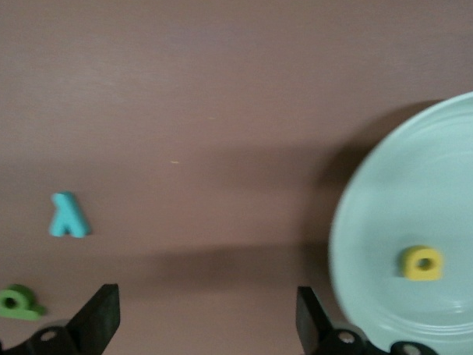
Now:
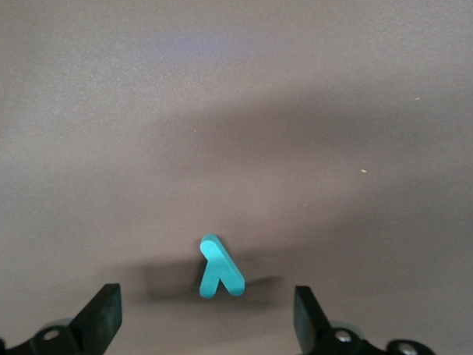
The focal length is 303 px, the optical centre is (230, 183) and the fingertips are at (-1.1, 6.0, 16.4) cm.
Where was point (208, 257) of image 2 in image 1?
[59, 207]
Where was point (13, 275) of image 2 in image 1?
out of view
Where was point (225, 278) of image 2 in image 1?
[72, 224]
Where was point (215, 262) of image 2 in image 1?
[65, 211]
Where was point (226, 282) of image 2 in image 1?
[72, 227]
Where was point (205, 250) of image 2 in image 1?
[57, 201]
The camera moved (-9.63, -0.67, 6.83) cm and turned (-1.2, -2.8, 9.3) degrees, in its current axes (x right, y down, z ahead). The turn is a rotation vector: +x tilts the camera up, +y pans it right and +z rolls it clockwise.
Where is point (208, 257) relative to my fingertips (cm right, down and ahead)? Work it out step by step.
Match in image 1: (59, 207)
Lens distortion: small
With the camera's turn undone = (59, 207) rotated by (1.2, 2.8, -9.3) degrees = (84, 225)
Parallax in x = 84 − 208 = -124 px
Pixels from centre = 84 − 230 = -146 px
Depth = (focal length × move right − pixels from centre × move ahead) / parallax = (303 × (-9.63) − (-146) × 6.83) / (-124) = (-2917.89 − (-997.18)) / (-124) = -1920.71 / (-124) = 15.5 cm
Right of the camera = (x − centre x) × depth / focal length = (208 − 230) × 15.5 / 303 = -1.1 cm
Down from the camera = (y − centre y) × depth / focal length = (257 − 183) × 15.5 / 303 = 3.8 cm
Offset = (right, down, depth) − fingertips = (-1.1, 3.8, 15.5) − (-1.1, 6.0, 16.4) = (0.0, -2.2, -0.9) cm
Between the fingers? no
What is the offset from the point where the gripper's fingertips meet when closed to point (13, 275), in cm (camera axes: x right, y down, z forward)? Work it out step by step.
Match in image 1: out of view, so can't triangulate
Estimated depth ≈ 16.6 cm
Right of the camera ≈ -12.0 cm
Down from the camera ≈ 5.2 cm
Offset = (right, down, depth) − fingertips = (-12.0, 5.2, 16.6) − (-1.1, 6.0, 16.4) = (-10.9, -0.8, 0.2) cm
Between the fingers? no
